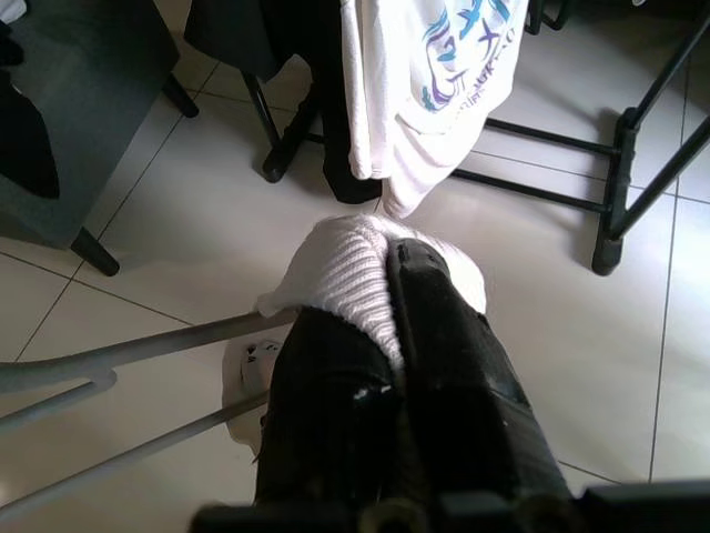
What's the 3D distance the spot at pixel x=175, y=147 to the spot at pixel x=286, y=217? 13.8 in
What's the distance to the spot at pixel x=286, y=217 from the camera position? 35.5 in from the camera.
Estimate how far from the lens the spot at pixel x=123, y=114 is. Roughly 33.2 in.
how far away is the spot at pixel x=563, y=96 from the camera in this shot Estimated at 38.3 in.
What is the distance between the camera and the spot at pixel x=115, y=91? Roughly 32.2 in.
